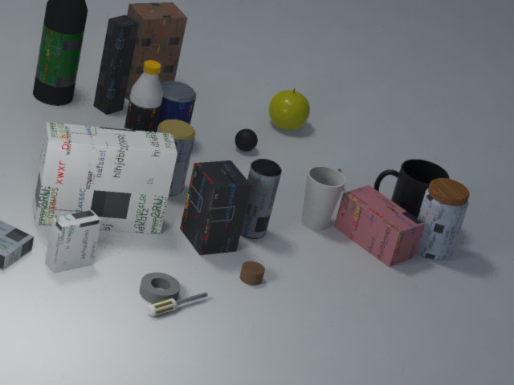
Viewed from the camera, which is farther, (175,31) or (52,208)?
(175,31)

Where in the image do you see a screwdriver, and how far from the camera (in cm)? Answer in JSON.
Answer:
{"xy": [170, 305], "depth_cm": 247.6}

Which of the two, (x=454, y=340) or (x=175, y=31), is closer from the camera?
(x=454, y=340)

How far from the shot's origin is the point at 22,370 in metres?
2.289

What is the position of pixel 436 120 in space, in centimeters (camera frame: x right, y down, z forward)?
(36.7, -14.7, 325.3)

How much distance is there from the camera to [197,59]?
326.4cm

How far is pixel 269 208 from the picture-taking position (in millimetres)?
2693

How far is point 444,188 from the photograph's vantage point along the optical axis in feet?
9.003

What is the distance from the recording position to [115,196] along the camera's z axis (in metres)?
2.614

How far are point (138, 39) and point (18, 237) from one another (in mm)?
604

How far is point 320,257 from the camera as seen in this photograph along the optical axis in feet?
8.906

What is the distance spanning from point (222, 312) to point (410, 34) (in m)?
1.275

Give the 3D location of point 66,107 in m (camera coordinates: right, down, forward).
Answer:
(-0.357, -0.160, 2.979)

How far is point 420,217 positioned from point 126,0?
991 mm

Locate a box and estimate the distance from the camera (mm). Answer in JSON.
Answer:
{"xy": [378, 225], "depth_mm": 2730}

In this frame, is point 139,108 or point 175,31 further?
point 175,31

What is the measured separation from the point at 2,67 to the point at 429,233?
2.954 ft

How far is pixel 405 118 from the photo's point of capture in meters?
3.234

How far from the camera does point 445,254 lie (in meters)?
2.778
